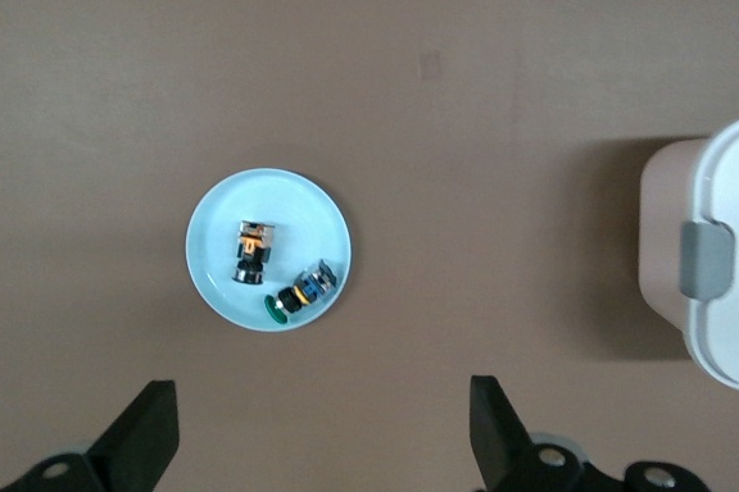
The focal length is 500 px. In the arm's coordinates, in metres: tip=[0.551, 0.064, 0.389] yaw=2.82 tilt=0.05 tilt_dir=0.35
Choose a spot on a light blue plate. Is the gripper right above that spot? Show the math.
Light blue plate: pixel (281, 199)
Spot straight below the gripper: (363, 214)
Error right in the image ≈ -0.092 m
Error up in the image ≈ 0.019 m
Image right, in the arm's axes = (cos(yaw), sin(yaw)) = (cos(2.82), sin(2.82)) = (-0.949, 0.316)
Image up, in the arm's axes = (-sin(yaw), cos(yaw)) = (-0.316, -0.949)
Move = error right × image right + error up × image up = -0.092 × (-0.949, 0.316) + 0.019 × (-0.316, -0.949) = (0.081, -0.047) m
Target = tip + move = (0.551, 0.064) + (0.081, -0.047) = (0.632, 0.017) m
Length of the move = √(0.081² + (-0.047)²) = 0.094 m
Lined up (within 0.02 m)? 0.094 ≥ 0.02, so no
